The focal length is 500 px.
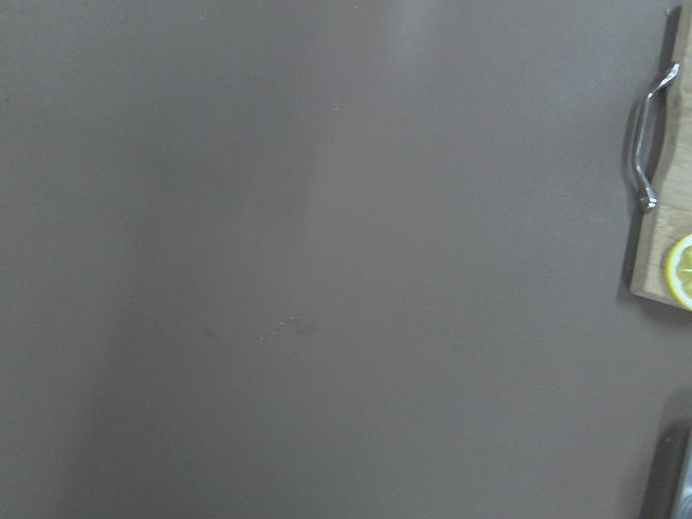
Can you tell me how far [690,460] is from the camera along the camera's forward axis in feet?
1.064

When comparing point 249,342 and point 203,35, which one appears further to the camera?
point 203,35

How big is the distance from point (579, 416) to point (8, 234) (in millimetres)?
406

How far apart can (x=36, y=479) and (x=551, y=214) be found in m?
0.388

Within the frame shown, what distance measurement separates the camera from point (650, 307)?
358mm

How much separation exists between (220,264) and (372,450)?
161mm

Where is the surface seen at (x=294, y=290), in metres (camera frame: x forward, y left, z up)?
(0.343, 0.035, -0.019)

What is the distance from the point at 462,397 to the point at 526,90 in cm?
22.8

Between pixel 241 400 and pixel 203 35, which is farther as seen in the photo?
pixel 203 35

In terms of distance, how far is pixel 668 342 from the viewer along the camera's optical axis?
0.355 metres

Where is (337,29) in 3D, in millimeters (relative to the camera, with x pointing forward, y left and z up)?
(370, 6, 171)

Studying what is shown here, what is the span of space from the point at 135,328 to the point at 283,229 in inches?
4.64

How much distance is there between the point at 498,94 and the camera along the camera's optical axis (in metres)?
0.371

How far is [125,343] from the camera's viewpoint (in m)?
0.331

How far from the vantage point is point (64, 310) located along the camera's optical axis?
1.088 ft

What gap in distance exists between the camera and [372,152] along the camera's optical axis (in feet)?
1.179

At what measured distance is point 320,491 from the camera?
0.327 meters

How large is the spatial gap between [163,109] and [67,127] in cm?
6.6

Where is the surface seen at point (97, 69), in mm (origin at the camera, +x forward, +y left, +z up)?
(354, 176, 136)

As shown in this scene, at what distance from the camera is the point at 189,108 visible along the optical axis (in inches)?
13.97
